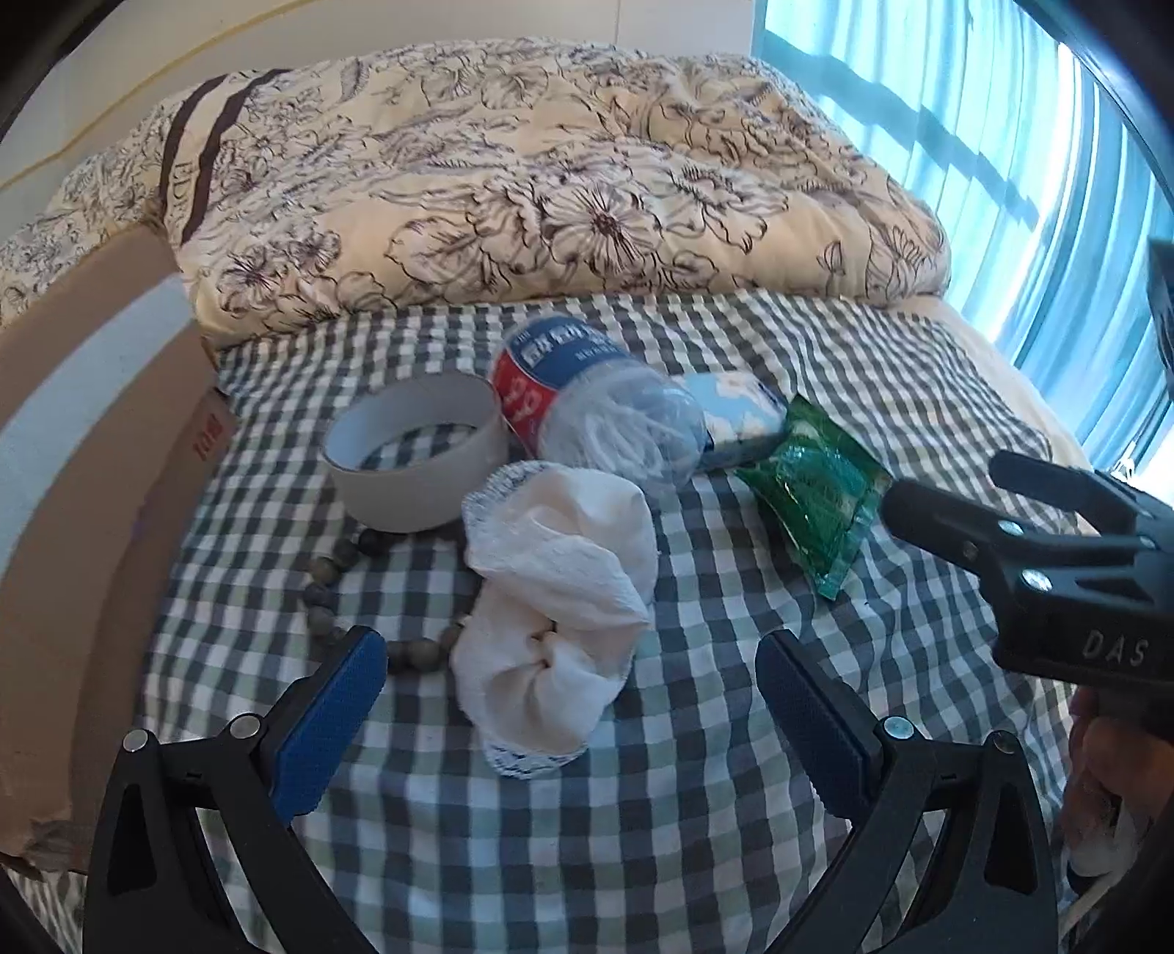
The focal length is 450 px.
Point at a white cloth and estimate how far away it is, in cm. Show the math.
Position in the image: (560, 608)
Edges: (469, 614), (648, 629)
Span in the image = √((648 − 469)² + (629 − 614)²) = 180 px
Actual span ≈ 5.5 cm
Distance from the camera = focal length × actual span ÷ span in the image = 450 × 5.5 ÷ 180 = 13.8 cm
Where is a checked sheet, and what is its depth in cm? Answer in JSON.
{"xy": [661, 845], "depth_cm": 10.4}
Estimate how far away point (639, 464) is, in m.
0.162
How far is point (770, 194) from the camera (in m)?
0.286
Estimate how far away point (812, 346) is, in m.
0.269
